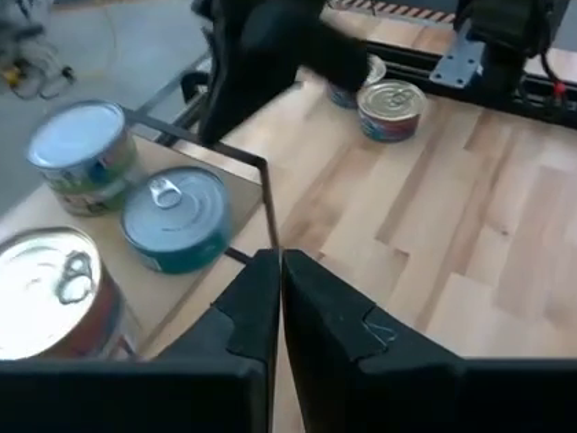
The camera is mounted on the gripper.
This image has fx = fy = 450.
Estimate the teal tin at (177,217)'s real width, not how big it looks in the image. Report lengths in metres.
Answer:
About 0.084 m across.
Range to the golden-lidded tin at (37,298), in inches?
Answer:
9.6 in or so.
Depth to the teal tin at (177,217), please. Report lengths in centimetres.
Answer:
Its depth is about 33.7 cm.
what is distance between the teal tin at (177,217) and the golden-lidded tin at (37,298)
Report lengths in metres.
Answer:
0.120 m
